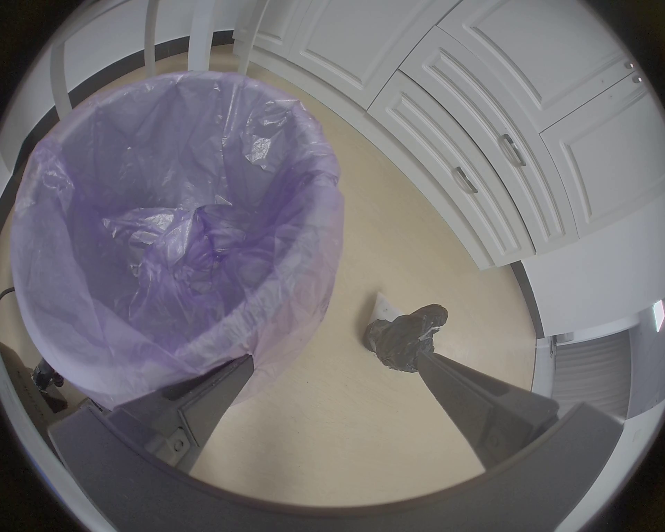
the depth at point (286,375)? 10.5 inches
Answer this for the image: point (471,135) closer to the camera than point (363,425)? no
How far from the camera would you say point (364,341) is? 13.5 inches
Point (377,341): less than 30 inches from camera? yes
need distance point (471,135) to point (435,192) 9.5 inches
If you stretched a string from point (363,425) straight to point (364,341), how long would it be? 7.1 inches
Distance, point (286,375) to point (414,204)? 24.1 inches
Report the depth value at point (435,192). 22.9 inches
